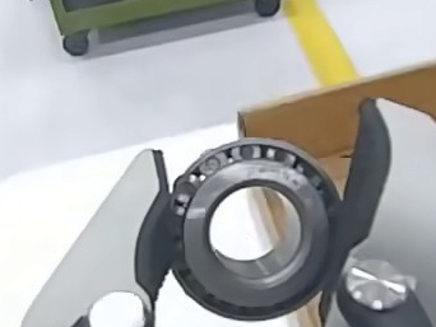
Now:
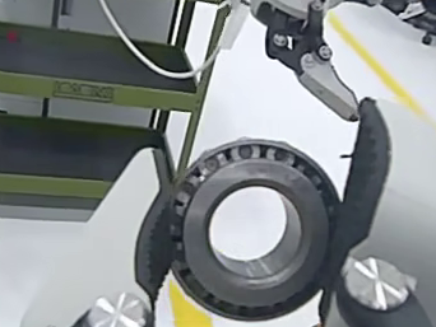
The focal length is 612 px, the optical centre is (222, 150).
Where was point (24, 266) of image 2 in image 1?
[161, 91]
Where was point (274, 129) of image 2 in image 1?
out of view
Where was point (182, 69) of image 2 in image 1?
out of view
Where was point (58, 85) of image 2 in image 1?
out of view
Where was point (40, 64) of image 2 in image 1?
out of view
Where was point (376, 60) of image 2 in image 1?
out of view
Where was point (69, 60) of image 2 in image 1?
out of view
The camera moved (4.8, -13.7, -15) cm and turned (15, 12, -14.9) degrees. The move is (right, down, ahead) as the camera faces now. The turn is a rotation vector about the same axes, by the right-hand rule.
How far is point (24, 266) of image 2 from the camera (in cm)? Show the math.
Match in image 1: (161, 91)
Lens distortion: small
Corrected for the turn = (161, 91) rotated by (-15, -12, 14.9) degrees = (24, 220)
Shift in y = 220 - 266 = -46 px
Pixels from centre = 220 - 150 = 70 px
Depth = (focal length * move down - pixels from centre * move ahead) / shift = (612 * (-13.7) - 70 * (-15)) / (-46) = (-8384.4 - (-1050)) / (-46) = -7334.4 / (-46) = 159.4 cm
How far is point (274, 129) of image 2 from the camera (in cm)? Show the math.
Match in image 1: out of view, so can't triangulate
Estimated depth ~ 241.0 cm
